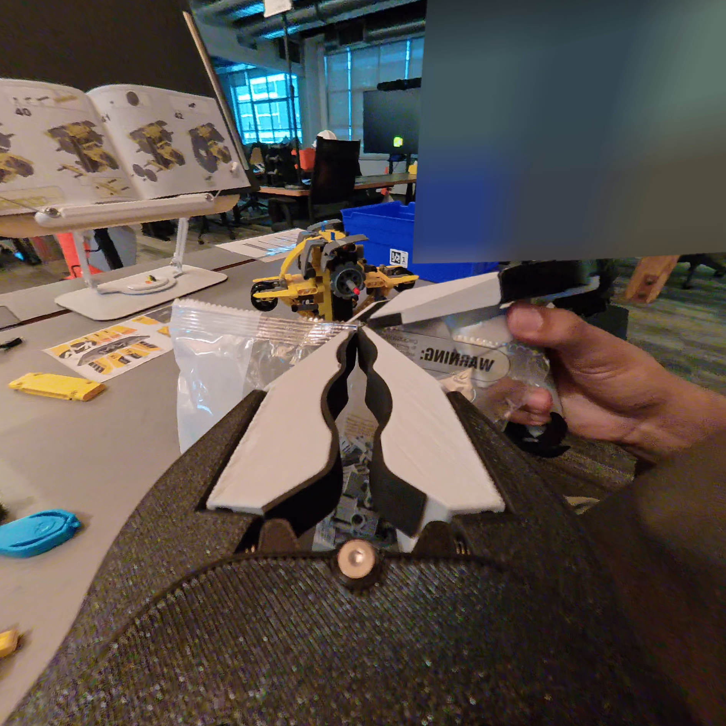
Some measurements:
Question: how far apart point <252, 516> and point <0, 52>
In cm, please. Round it.
Answer: Point <0, 52> lies at a distance from point <252, 516> of about 58 cm.

Question: What's the distance from my viewpoint to point <62, 235>? In cm, please. Round it.
Answer: Looking through the camera, point <62, 235> is about 243 cm away.

Question: Depth estimate for point <622, 589>, please. In cm, please. Round it.
Answer: In camera coordinates, point <622, 589> has a depth of 15 cm.

Question: Checking: how far is point <0, 52> from my camera right now? In cm, please. Round it.
Answer: The picture puts point <0, 52> at a depth of 33 cm.

Question: Of point <12, 216> and point <624, 328>, which sits deeper in the scene?
Answer: Between point <12, 216> and point <624, 328>, the object deeper in the scene is point <624, 328>.

